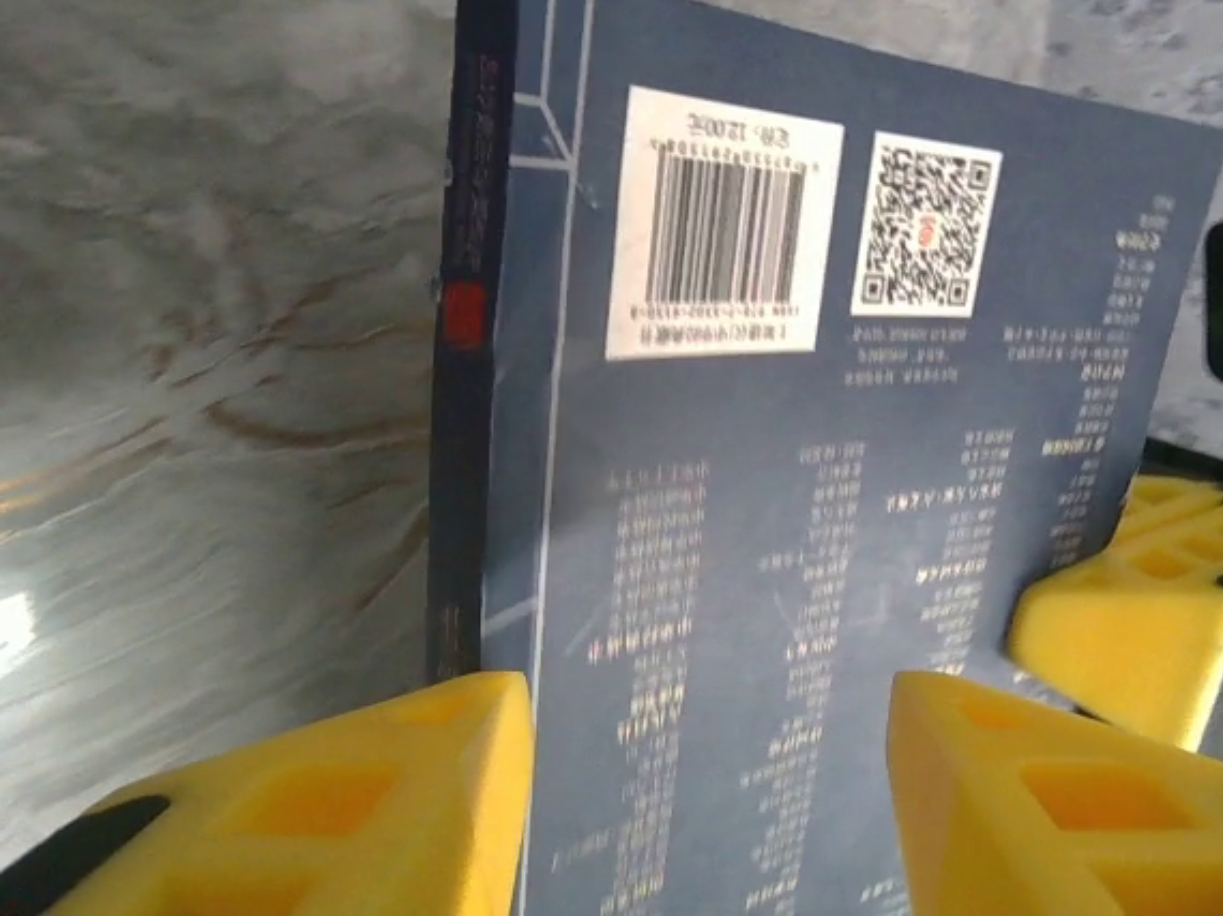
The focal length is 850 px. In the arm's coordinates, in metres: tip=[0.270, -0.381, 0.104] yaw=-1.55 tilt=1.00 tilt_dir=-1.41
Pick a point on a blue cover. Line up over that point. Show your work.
Blue cover: at (807, 309)
Where the gripper would land: (574, 660)
Error right in the image ≈ 0.034 m
Error up in the image ≈ 0.039 m
Image right, in the arm's axes = (cos(yaw), sin(yaw)) = (cos(-1.55), sin(-1.55)) = (0.021, -1.000)
Image up, in the arm's axes = (-sin(yaw), cos(yaw)) = (1.000, 0.021)
Move = error right × image right + error up × image up = 0.034 × (0.021, -1.000) + 0.039 × (1.000, 0.021) = (0.040, -0.033) m
Goal = tip + move = (0.270, -0.381) + (0.040, -0.033) = (0.310, -0.414) m
Length of the move = √(0.040² + (-0.033)²) = 0.052 m
Lined up to begin with (within 0.02 m)? 0.052 ≥ 0.02, so no
